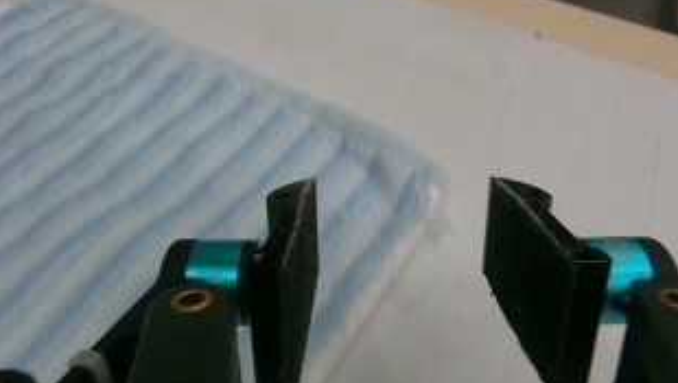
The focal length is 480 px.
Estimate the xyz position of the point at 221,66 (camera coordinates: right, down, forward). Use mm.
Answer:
(-60, -64, 247)

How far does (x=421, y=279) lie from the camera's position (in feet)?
0.58

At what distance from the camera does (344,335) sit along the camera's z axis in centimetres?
16.4

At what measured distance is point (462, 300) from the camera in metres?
0.17

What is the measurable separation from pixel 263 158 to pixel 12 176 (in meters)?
0.10

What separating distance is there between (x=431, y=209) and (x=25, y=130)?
7.31 inches

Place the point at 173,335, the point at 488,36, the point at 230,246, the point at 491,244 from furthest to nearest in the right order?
the point at 488,36
the point at 491,244
the point at 230,246
the point at 173,335

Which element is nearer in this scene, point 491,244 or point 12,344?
point 491,244

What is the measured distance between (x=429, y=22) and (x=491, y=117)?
0.254ft

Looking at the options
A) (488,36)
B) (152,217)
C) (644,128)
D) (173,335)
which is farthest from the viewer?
(488,36)

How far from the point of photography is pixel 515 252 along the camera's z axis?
0.09 metres

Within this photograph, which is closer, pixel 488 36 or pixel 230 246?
pixel 230 246

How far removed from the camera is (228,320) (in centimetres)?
6.3

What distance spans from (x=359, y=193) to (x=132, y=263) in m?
0.09

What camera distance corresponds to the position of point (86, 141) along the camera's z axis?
0.708 feet

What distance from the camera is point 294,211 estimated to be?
89 millimetres

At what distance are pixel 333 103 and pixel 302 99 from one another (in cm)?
1.5

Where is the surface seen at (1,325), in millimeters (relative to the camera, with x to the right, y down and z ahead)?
(-116, 46, 165)

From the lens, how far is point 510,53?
25.6 cm

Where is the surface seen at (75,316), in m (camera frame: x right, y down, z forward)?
(-0.092, 0.044, 0.167)

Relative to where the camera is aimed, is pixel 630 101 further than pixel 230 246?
Yes

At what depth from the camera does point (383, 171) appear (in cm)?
20.7

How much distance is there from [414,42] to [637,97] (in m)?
0.12
